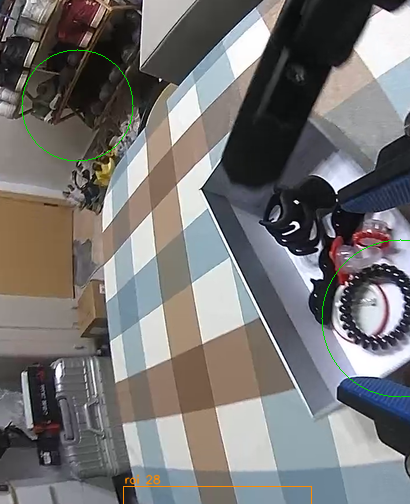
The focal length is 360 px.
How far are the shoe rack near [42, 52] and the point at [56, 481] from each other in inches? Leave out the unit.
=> 72.0
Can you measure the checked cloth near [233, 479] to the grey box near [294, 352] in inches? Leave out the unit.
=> 7.1
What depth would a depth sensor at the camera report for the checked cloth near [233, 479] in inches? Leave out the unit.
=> 11.0
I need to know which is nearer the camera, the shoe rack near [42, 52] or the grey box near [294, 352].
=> grey box
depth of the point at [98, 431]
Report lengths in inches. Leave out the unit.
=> 45.8
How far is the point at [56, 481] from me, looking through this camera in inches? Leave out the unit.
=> 46.8
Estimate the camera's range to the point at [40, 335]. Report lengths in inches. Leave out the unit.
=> 55.5
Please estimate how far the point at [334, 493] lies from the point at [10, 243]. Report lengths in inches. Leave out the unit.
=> 89.6
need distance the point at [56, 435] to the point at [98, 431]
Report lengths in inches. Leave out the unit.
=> 7.1
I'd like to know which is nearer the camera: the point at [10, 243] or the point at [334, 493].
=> point at [334, 493]
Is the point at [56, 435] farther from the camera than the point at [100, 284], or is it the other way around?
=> point at [100, 284]
